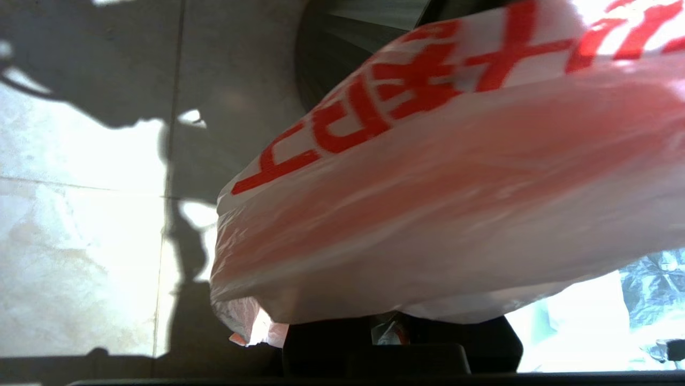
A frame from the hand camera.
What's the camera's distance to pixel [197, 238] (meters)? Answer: 0.416
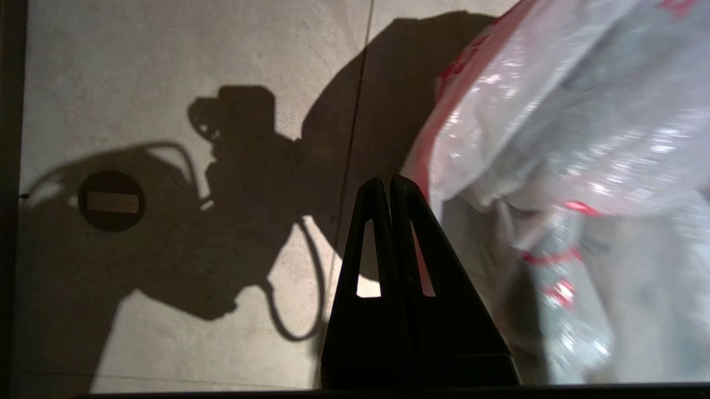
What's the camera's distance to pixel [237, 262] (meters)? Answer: 0.394
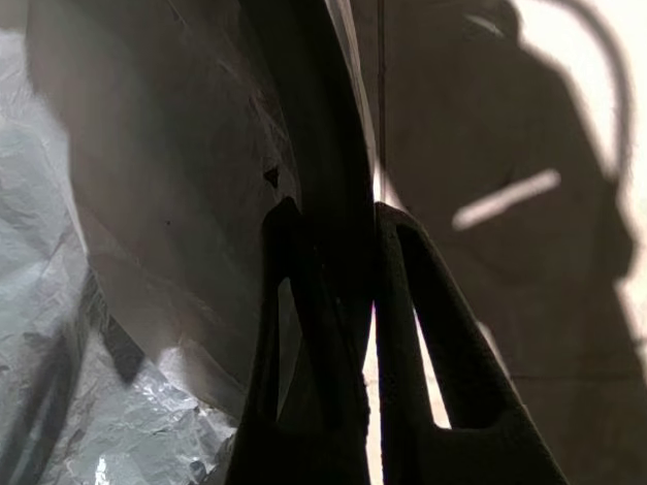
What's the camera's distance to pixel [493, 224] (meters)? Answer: 0.419
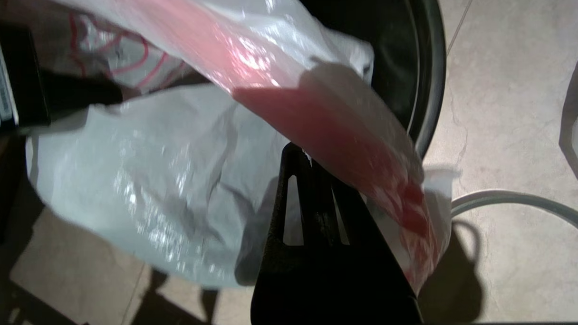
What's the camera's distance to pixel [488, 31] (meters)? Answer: 0.385
